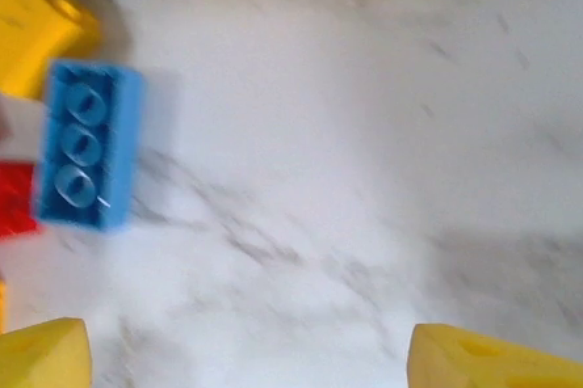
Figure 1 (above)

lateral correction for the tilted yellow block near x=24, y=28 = Left
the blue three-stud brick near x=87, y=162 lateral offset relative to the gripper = Left by 2.5 in
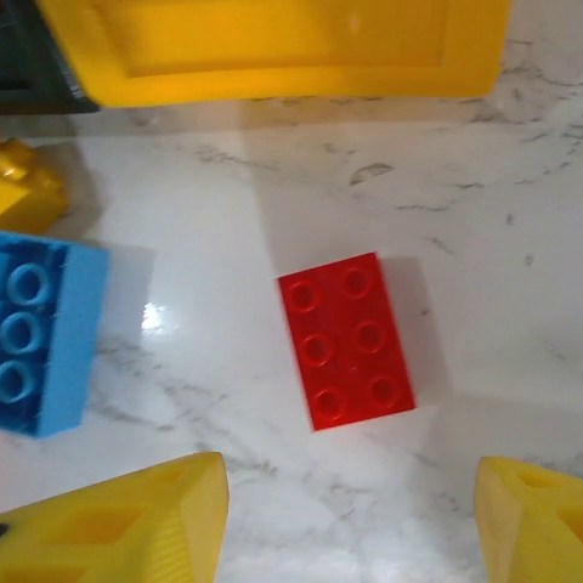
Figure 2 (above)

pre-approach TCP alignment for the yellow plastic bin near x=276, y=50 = Left by 0.8 in, up by 3.1 in
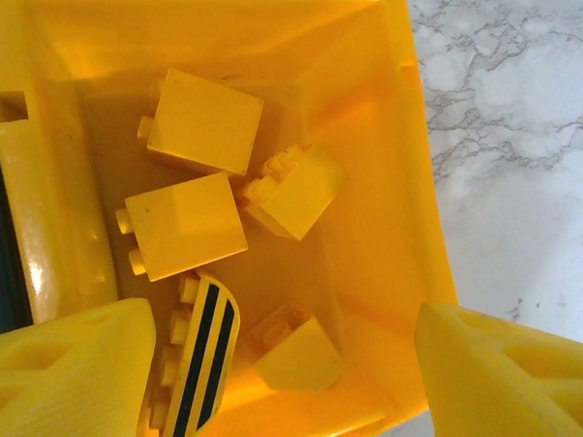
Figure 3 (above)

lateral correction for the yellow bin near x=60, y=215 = Left by 2.2 in
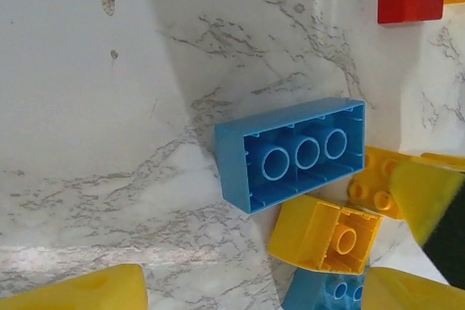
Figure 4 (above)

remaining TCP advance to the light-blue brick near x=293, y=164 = 2.6 in
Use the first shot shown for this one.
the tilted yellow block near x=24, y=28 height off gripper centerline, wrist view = Up by 1.3 in
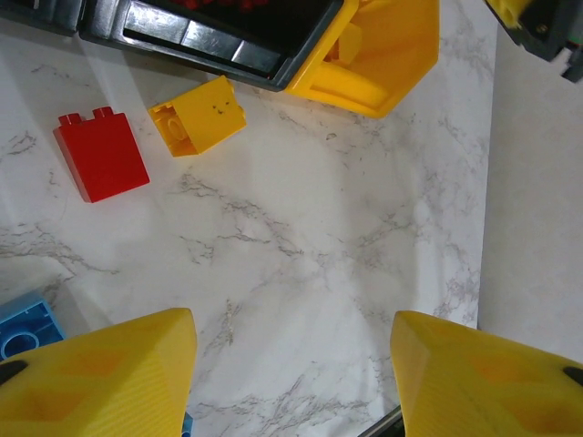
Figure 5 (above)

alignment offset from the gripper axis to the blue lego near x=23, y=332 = Left by 4.6 in, down by 1.8 in
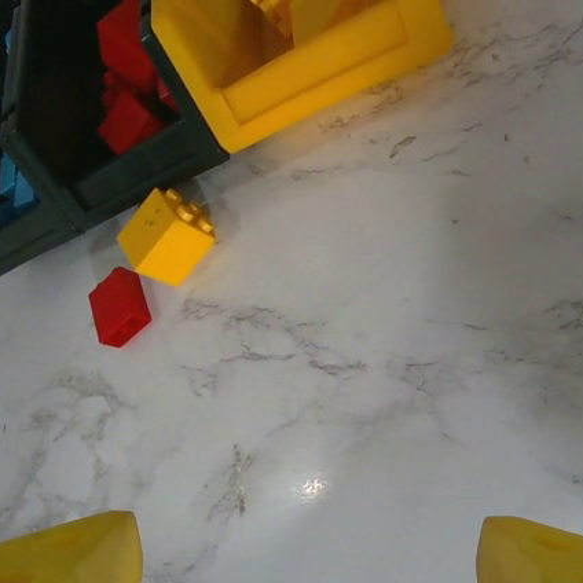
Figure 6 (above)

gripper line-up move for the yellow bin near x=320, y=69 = Right by 0.2 in, up by 3.1 in
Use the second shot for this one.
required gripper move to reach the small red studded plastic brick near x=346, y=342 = Left by 0.1 in, up by 0.0 in, forward by 2.0 in
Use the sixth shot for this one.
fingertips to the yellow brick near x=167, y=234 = 8.9 in
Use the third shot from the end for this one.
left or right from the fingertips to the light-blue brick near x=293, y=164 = Right
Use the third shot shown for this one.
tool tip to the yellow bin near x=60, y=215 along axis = 0.3 in
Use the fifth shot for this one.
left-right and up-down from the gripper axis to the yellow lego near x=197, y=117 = Left by 2.1 in, up by 1.0 in
